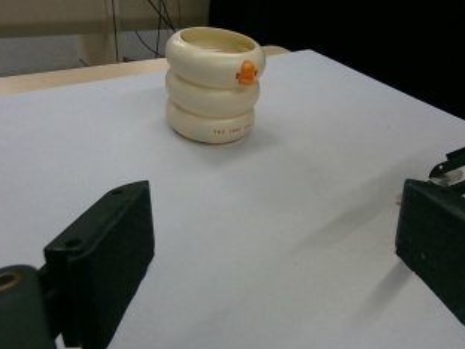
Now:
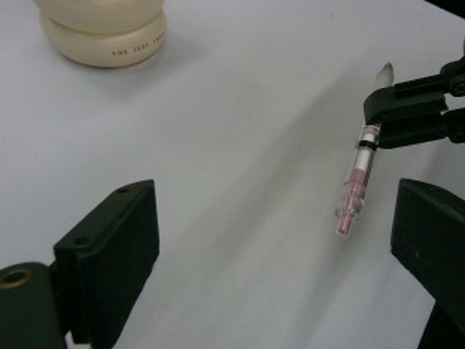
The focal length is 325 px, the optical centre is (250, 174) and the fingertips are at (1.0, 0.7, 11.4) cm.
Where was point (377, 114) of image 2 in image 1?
[433, 168]
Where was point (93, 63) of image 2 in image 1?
[196, 138]
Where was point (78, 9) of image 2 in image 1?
[196, 97]
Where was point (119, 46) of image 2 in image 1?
[220, 127]
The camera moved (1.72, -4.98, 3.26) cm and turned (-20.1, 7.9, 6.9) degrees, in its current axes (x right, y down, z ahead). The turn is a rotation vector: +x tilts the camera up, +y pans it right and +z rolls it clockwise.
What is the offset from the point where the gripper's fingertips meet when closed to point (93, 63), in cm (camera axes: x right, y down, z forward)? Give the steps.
Same point in image 1: (196, 138)
Lens distortion: small
Without the rotation = (196, 138) rotated by (20.1, -7.9, -6.9) degrees = (127, 20)
Shift in y = 20 - 63 = -43 px
Pixels from centre = 20 - 174 = -154 px
Depth = (focal length * move down - pixels from centre * move ahead) / shift = (325 * (-4.98) - (-154) * 3.26) / (-43) = (-1618.5 - (-502.04)) / (-43) = -1116.46 / (-43) = 26.0 cm
Right of the camera ~ -12.7 cm
Down from the camera ~ -9.0 cm
Offset = (right, down, depth) - fingertips = (-12.7, -9.0, 26.0) - (1.0, 0.7, 11.4) = (-13.7, -9.7, 14.6) cm
Between the fingers? no
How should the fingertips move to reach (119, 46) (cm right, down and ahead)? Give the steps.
Same point in image 1: (220, 127)
Lens distortion: small
Without the rotation = (220, 127) rotated by (20.1, -7.9, -6.9) degrees = (153, 4)
Shift in y = 4 - 46 = -42 px
Pixels from centre = 4 - 174 = -170 px
Depth = (focal length * move down - pixels from centre * move ahead) / shift = (325 * (-4.98) - (-170) * 3.26) / (-42) = (-1618.5 - (-554.2)) / (-42) = -1064.3 / (-42) = 25.3 cm
Right of the camera = (x - centre x) * depth / focal length = (119 - 250) * 25.3 / 325 = -10.2 cm
Down from the camera = (y - centre y) * depth / focal length = (46 - 174) * 25.3 / 325 = -10.0 cm
Offset = (right, down, depth) - fingertips = (-10.2, -10.0, 25.3) - (1.0, 0.7, 11.4) = (-11.2, -10.7, 13.9) cm
Between the fingers? no
